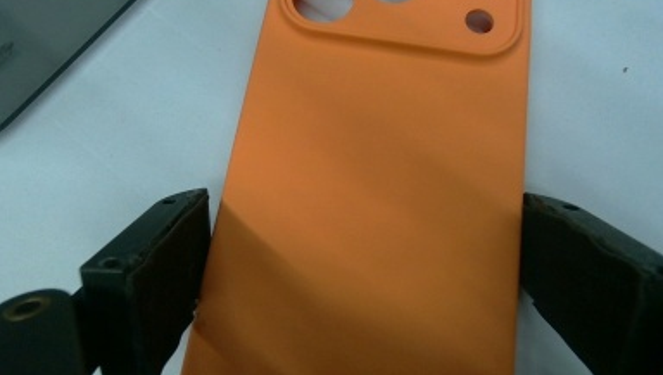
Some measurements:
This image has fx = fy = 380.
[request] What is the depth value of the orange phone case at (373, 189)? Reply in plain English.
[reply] That's 3.3 in.
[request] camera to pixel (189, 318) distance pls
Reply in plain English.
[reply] 3.0 in or so.
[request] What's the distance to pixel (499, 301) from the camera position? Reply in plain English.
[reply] Approximately 3.1 in.
